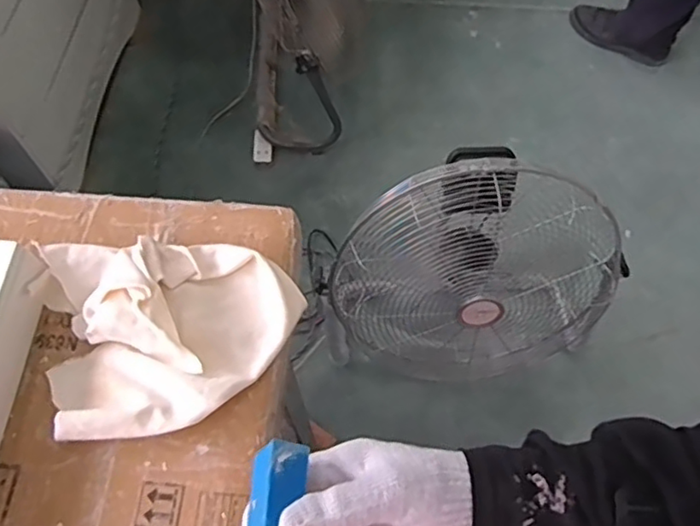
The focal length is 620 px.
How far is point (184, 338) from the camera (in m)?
0.49
